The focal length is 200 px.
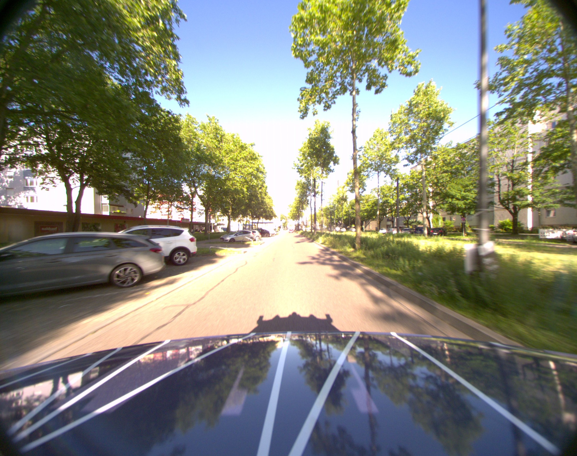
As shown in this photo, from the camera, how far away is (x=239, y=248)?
17.4 m

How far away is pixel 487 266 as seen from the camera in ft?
10.8

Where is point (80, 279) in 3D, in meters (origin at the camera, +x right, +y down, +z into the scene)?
(-4.94, 1.16, 4.78)

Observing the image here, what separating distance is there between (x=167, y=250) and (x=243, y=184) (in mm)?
22201

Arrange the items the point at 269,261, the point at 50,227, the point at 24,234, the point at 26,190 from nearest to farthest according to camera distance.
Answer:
the point at 269,261, the point at 24,234, the point at 50,227, the point at 26,190

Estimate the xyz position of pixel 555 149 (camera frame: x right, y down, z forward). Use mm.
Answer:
(24964, -7532, 19014)

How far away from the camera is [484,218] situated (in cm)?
330

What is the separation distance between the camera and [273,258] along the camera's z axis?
37.3ft

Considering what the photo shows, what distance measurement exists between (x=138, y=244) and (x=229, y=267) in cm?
397

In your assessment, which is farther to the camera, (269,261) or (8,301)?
(269,261)

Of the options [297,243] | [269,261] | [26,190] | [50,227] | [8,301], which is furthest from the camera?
[26,190]

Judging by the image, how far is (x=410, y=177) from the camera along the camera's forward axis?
4513 cm

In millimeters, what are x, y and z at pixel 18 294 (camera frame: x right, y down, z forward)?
(-5611, 1334, 4197)

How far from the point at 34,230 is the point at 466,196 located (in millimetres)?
53563

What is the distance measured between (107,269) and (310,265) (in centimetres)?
668

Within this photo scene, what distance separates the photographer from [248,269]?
8.45m

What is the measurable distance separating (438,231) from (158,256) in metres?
37.8

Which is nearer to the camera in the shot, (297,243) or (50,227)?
(297,243)

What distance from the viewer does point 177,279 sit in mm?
6924

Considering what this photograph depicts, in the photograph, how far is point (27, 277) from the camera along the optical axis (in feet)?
13.9

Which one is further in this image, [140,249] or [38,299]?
[140,249]

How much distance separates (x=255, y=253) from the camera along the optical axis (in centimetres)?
1413

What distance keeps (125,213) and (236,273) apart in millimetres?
42487
